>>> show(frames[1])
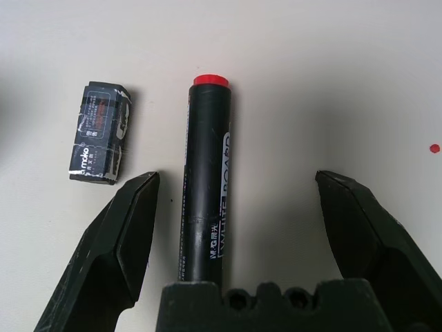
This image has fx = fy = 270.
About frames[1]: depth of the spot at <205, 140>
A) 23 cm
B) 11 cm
B
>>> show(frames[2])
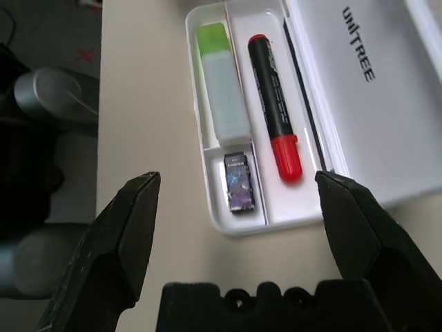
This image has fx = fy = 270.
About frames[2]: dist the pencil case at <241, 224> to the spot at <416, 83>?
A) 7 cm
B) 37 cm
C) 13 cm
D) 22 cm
C
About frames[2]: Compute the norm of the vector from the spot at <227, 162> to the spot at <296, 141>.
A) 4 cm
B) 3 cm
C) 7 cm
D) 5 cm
D
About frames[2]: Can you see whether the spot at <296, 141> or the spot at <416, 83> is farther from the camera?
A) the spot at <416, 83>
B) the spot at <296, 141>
B
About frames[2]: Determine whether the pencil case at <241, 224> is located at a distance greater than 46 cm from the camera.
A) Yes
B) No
B
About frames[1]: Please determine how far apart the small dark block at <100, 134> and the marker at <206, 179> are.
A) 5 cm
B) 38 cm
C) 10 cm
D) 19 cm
A
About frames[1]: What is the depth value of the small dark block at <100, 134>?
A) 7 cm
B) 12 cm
B
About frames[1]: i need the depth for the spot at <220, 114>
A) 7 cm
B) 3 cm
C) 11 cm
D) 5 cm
C
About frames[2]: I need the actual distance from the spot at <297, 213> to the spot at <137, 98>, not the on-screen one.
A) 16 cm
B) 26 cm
A
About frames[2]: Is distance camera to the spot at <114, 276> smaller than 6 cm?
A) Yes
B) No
B
